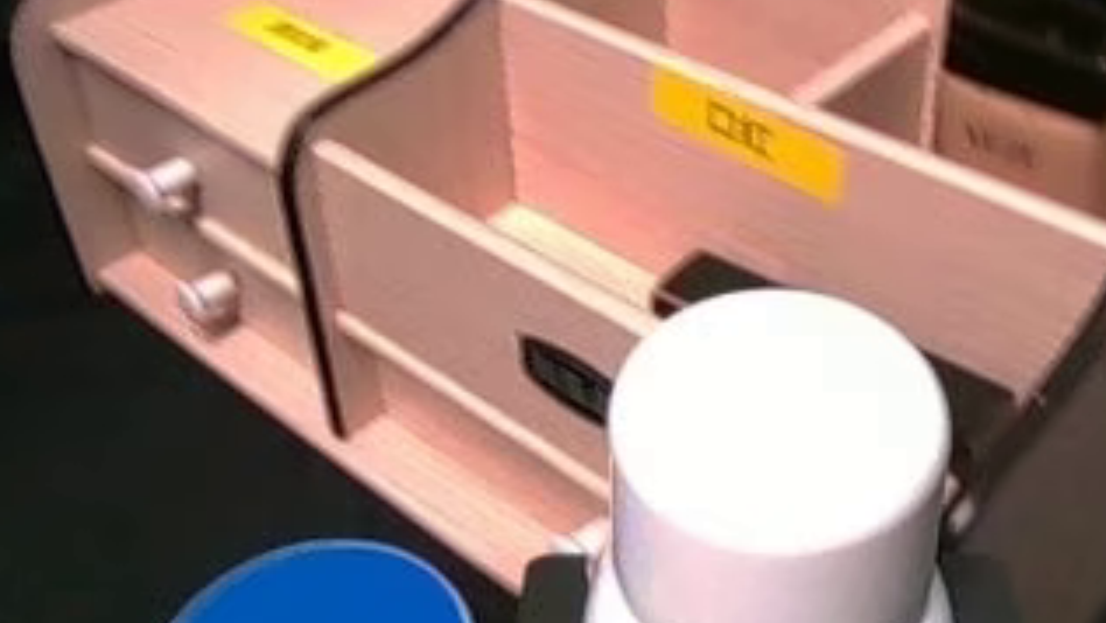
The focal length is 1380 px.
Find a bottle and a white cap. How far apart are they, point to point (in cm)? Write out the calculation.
Bottle: at (768, 614), depth ≈ 12.6 cm
White cap: at (775, 414), depth ≈ 13.3 cm
Difference in the image plane ≈ 1.7 cm
Depth difference = 13.3 - 12.6 = 0.7 cm
Straight-line distance = sqrt(difference in the image plane^2 + depth difference^2) = sqrt(1.7^2 + 0.7^2) = 1.8 cm
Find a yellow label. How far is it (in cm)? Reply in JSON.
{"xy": [715, 117], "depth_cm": 29.0}
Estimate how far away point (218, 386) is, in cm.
36.1
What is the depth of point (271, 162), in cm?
30.4
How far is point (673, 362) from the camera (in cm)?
13.8
